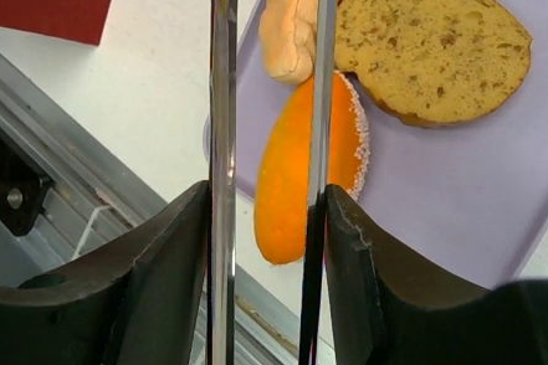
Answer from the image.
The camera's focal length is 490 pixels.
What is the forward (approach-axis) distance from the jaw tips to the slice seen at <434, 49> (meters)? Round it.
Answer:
0.13 m
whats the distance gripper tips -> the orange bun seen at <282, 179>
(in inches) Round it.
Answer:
5 in
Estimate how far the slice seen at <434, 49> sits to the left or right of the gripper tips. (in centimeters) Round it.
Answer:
9 cm to the right
